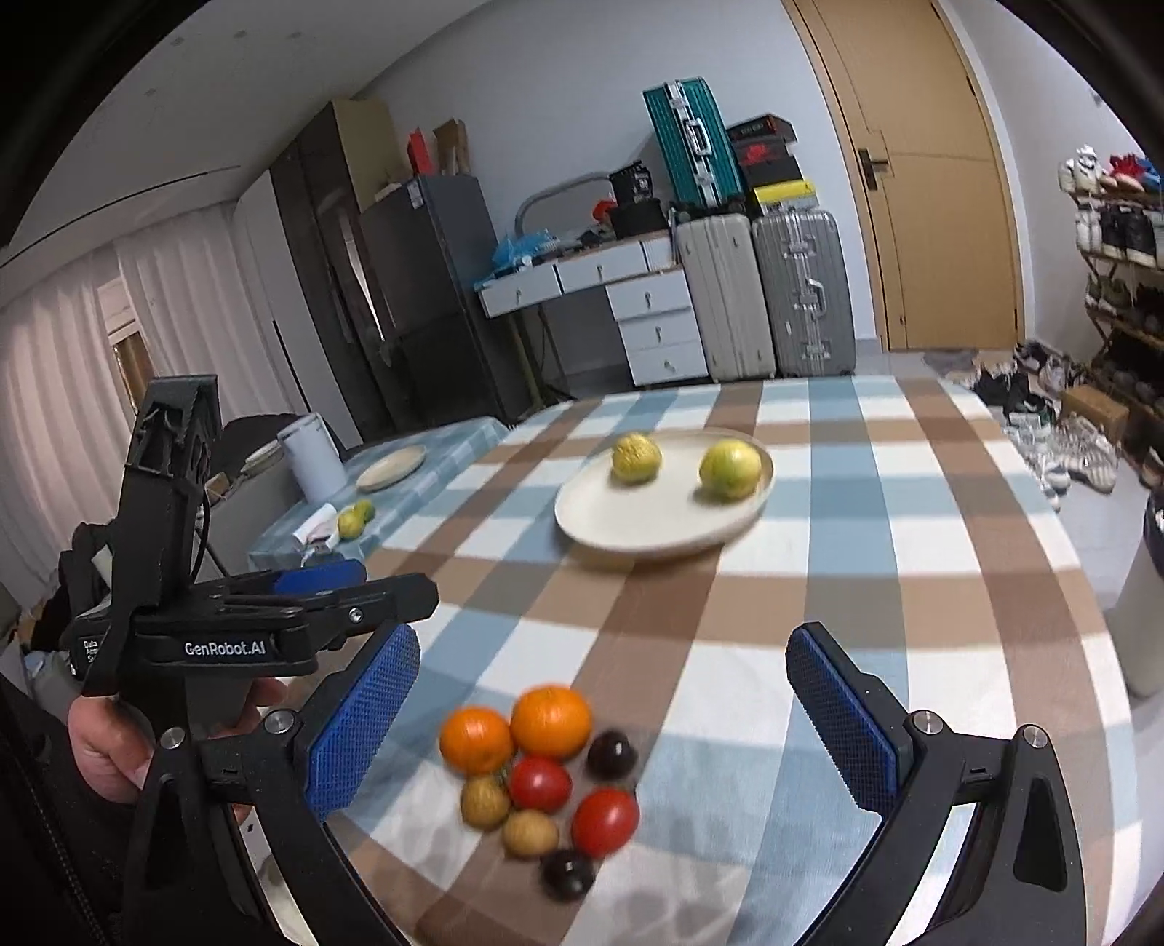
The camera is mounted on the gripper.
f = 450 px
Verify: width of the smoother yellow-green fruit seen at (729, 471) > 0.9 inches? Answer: yes
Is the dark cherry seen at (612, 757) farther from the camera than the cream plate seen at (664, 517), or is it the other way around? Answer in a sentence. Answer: In this photo, of the dark cherry seen at (612, 757) and the cream plate seen at (664, 517), the more distant one is the cream plate.
